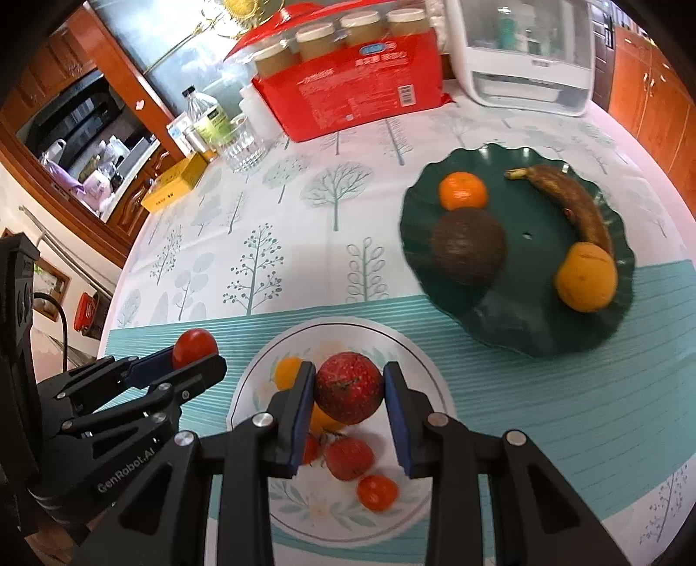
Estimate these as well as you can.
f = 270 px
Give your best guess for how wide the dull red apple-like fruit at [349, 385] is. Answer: Width-wise, the dull red apple-like fruit at [349, 385] comes in at 3cm.
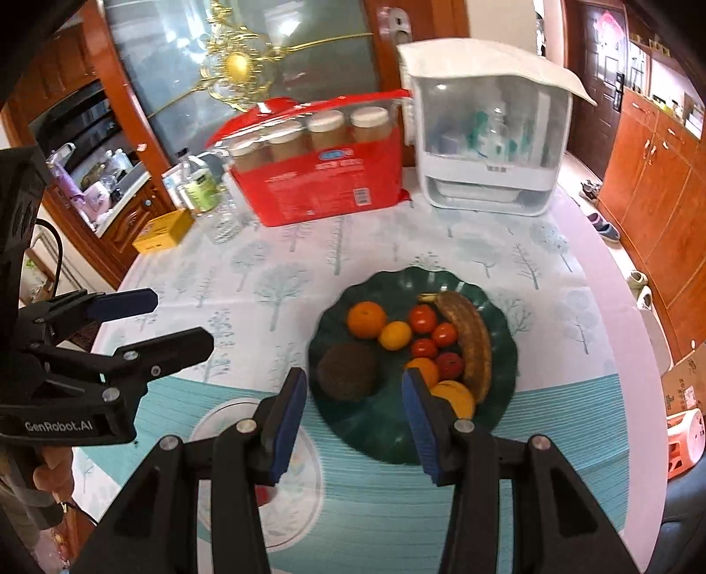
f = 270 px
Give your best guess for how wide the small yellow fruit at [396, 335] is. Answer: Width-wise, the small yellow fruit at [396, 335] comes in at 4cm.
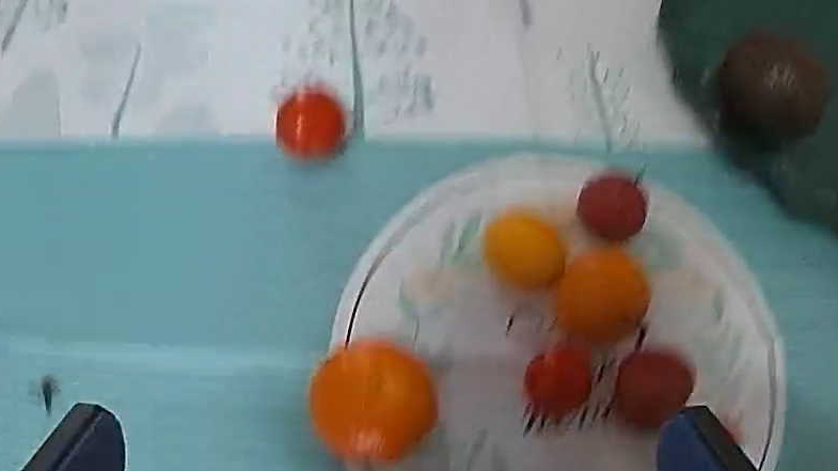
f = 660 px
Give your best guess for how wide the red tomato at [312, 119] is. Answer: Width-wise, the red tomato at [312, 119] comes in at 3cm.
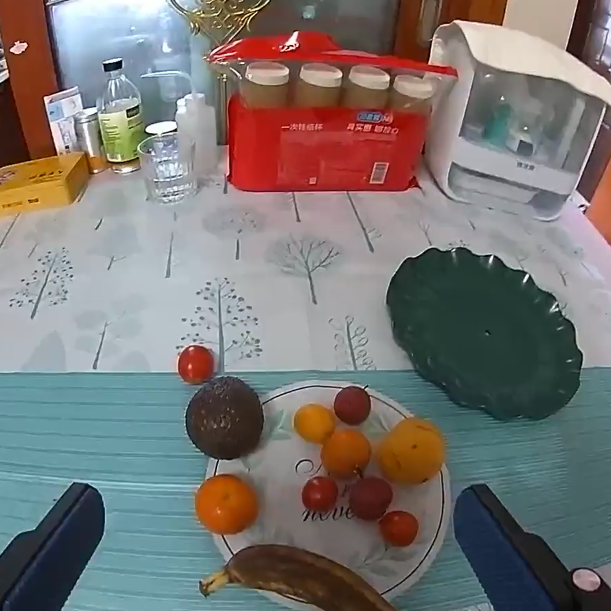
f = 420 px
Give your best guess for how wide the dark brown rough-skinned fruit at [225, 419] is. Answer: Width-wise, the dark brown rough-skinned fruit at [225, 419] comes in at 6cm.
